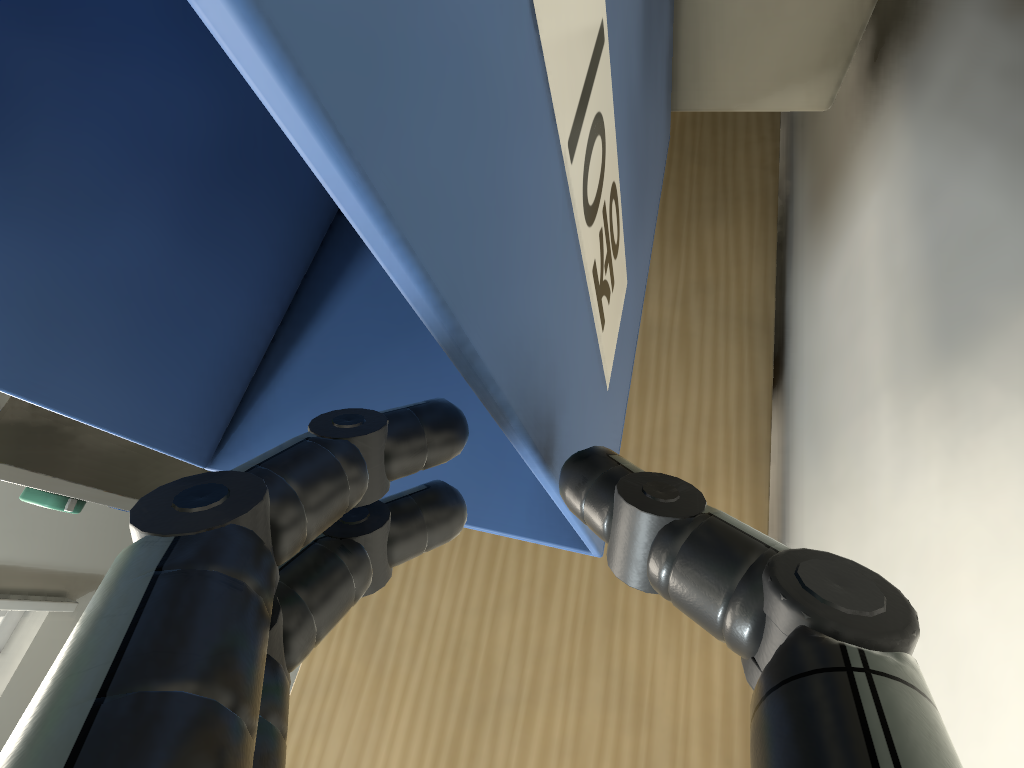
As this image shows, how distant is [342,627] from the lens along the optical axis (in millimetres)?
407

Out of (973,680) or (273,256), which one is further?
(273,256)

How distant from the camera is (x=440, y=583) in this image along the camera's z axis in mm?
409

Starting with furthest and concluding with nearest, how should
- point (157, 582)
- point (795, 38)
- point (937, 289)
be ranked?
point (795, 38)
point (937, 289)
point (157, 582)

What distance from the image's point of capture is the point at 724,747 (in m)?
0.330

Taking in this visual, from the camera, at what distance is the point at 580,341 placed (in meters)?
0.153

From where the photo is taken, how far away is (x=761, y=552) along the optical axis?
0.084 m

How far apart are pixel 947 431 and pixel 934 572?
0.058 metres

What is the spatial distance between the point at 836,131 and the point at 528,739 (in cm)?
53.4

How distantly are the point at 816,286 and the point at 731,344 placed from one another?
0.086 metres

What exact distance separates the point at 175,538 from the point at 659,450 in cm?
40.4

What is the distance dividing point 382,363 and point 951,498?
0.327 metres

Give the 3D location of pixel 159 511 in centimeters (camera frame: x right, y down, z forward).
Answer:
(-5.0, 1.8, 6.8)

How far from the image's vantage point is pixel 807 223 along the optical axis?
0.448 m

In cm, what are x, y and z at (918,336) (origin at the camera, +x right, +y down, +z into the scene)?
(19.6, -2.3, 23.5)

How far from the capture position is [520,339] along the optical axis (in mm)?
98

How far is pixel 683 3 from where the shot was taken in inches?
12.52

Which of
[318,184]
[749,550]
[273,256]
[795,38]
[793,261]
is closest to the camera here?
[749,550]

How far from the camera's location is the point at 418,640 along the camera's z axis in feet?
1.287

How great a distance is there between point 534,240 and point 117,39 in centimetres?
33.8

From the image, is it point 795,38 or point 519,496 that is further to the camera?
point 795,38

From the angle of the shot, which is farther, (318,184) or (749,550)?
(318,184)

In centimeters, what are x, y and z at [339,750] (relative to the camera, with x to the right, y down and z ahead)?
(-13.0, 27.7, 36.8)
